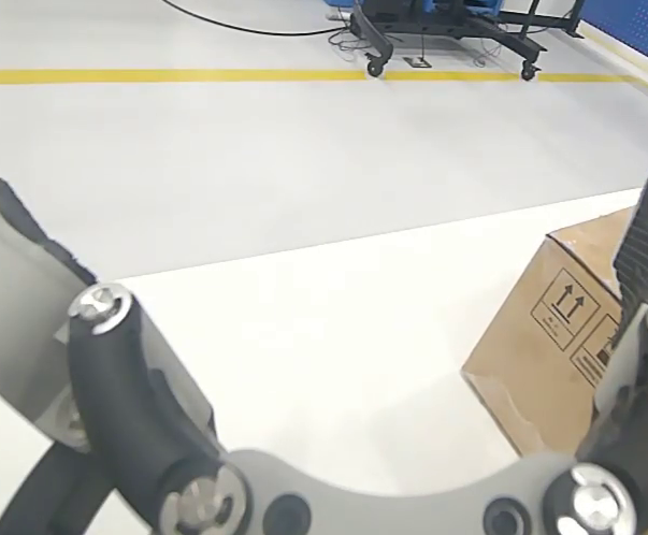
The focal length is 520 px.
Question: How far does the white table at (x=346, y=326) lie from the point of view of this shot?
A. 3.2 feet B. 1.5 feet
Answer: B.

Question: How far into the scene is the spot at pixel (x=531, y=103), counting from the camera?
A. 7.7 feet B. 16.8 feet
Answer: A.

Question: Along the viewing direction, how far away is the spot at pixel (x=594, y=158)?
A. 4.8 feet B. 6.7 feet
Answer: B.

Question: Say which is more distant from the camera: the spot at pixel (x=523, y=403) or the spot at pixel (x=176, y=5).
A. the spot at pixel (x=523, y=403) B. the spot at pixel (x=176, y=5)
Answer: B.

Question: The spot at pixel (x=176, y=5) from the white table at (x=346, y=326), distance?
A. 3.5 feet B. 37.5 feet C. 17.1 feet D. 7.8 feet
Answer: D.

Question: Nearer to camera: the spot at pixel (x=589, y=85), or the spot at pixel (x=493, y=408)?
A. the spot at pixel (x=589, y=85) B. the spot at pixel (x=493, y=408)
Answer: B.

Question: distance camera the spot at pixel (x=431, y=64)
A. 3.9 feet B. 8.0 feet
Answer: B.

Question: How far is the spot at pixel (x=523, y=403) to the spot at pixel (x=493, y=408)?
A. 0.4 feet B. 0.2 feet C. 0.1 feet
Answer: C.

